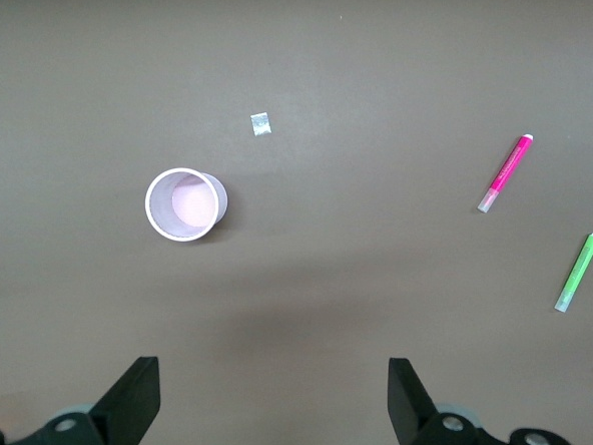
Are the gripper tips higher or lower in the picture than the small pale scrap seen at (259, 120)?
lower

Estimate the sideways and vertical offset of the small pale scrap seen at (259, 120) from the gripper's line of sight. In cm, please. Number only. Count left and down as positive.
[4.7, -16.8]

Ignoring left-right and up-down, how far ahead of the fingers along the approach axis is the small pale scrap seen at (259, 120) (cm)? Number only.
40.1

